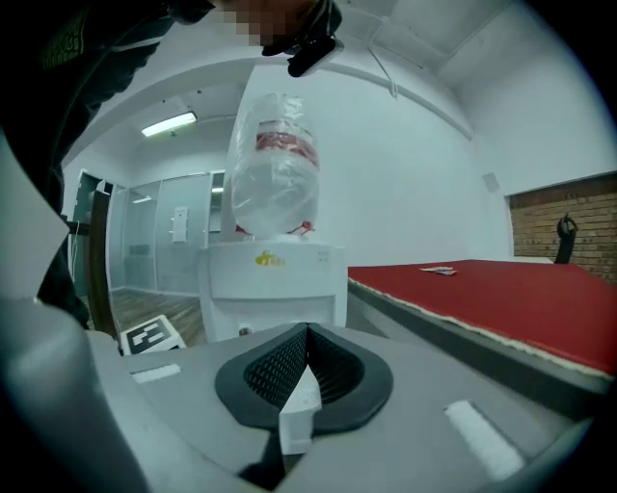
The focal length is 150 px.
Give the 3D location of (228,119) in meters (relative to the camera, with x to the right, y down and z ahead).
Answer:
(-1.525, -2.425, 2.042)

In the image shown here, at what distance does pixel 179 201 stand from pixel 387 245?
3.215 meters

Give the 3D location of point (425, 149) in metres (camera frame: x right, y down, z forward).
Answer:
(0.754, -0.632, 0.691)

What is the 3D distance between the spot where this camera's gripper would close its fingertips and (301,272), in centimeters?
14.1

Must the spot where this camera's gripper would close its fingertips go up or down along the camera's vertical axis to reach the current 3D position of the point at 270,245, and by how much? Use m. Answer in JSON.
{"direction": "up", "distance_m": 0.056}

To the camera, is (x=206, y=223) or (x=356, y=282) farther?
(x=206, y=223)

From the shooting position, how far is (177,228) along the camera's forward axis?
2110mm

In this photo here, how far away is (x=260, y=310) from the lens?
25.4 centimetres

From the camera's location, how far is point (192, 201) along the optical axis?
2144 mm

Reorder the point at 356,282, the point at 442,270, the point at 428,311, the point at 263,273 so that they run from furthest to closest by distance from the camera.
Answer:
the point at 442,270 → the point at 356,282 → the point at 263,273 → the point at 428,311

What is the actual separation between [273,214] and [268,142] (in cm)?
17.7

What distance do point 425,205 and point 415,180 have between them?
151 millimetres

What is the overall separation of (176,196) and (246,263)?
314.9cm

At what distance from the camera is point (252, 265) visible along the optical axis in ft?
0.766

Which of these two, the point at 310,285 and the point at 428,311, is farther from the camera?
the point at 310,285

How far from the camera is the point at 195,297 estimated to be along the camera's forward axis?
2203 mm

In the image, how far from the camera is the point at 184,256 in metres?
2.156

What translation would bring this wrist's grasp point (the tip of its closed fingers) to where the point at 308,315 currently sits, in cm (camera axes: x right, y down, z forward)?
(0.5, 7.9, 16.0)

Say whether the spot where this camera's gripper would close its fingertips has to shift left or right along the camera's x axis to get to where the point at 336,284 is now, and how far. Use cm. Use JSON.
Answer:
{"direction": "right", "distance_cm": 5.8}

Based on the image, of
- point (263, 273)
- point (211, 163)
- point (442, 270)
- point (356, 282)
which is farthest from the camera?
point (211, 163)

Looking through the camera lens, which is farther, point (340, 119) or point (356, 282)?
point (340, 119)

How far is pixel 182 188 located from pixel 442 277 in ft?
11.323

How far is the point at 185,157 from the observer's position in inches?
79.80

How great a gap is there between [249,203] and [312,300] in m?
0.237

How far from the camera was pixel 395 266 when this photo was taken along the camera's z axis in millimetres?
564

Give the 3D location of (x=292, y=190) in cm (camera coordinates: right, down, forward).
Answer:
(-3.6, -12.2, 30.0)

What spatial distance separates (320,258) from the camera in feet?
0.821
